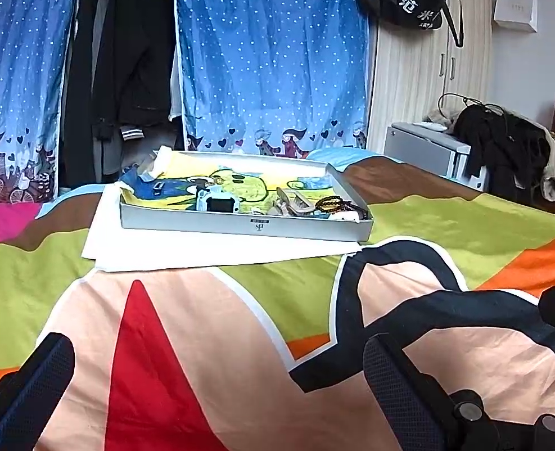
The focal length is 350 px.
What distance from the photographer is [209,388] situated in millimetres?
313

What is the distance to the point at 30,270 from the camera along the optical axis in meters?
0.344

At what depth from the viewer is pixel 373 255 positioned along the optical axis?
1.615 ft

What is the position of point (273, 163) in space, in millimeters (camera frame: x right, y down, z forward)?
(-7, -120, 661)

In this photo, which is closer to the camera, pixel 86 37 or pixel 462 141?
pixel 86 37

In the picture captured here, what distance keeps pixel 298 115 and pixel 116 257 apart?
88.4 cm

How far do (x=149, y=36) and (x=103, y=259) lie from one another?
90.4 cm

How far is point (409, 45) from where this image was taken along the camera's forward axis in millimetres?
1167

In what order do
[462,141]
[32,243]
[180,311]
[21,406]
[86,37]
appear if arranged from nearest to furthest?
[21,406] → [180,311] → [32,243] → [86,37] → [462,141]

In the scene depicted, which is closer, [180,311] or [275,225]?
[180,311]

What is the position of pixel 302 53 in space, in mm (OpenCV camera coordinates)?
(101, -568, 1049)

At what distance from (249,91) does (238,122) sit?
11.2 centimetres

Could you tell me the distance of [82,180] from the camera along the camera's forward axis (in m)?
1.038

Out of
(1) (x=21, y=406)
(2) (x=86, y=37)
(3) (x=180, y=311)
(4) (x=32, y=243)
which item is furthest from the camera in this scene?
(2) (x=86, y=37)

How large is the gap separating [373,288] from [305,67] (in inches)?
34.43

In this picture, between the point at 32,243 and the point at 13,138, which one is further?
the point at 13,138

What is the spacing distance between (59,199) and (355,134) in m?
0.970

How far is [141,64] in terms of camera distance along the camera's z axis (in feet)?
3.197

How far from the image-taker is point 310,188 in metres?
0.628

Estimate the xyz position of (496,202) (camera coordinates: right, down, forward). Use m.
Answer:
(0.507, -0.055, 0.674)

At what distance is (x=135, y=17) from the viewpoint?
887 mm

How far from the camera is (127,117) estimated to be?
103.9cm

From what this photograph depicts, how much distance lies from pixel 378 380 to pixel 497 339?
15.81 inches
